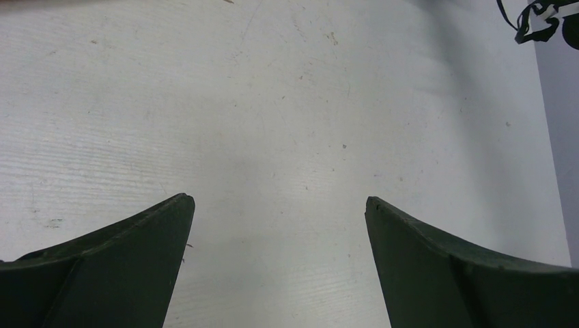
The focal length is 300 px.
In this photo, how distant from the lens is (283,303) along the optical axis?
257mm

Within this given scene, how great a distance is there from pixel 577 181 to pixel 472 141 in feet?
1.102

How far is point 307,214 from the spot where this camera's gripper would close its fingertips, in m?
0.140

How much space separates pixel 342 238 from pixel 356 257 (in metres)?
0.027

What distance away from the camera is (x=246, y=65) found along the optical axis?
276 mm

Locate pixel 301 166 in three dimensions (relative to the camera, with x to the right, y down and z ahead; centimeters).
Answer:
(1.3, -0.1, 28.9)

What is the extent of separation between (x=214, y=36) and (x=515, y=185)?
54.2cm

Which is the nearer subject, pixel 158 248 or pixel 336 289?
pixel 158 248

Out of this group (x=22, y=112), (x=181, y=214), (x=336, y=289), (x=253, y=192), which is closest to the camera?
(x=181, y=214)

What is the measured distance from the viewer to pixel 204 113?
24.9 centimetres

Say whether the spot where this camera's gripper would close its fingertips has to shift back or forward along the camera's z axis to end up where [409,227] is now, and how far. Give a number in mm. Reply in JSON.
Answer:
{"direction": "back", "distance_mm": 51}

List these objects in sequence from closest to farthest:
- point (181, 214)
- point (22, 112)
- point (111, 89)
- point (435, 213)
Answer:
point (181, 214) < point (22, 112) < point (111, 89) < point (435, 213)

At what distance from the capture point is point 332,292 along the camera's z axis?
11.21 inches

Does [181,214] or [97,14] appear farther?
[97,14]

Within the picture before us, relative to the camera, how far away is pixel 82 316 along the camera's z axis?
7.1cm

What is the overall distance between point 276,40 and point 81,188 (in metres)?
0.217

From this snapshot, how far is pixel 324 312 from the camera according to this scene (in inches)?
10.90

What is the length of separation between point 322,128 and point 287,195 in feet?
0.274

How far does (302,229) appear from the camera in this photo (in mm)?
279

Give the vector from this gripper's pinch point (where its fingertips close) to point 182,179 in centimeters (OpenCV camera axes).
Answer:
(-7.7, -0.8, 8.2)

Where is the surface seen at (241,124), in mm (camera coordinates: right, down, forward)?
(-41, -38, 264)

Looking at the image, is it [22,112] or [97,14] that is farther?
[97,14]

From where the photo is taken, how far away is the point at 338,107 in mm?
327

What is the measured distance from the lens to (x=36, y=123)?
0.190 meters

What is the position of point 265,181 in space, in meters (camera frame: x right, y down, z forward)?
(-0.020, 0.012, 0.268)

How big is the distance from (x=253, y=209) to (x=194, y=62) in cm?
13.6

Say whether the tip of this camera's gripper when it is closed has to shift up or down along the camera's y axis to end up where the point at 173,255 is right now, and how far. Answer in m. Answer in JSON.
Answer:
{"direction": "down", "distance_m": 0.021}
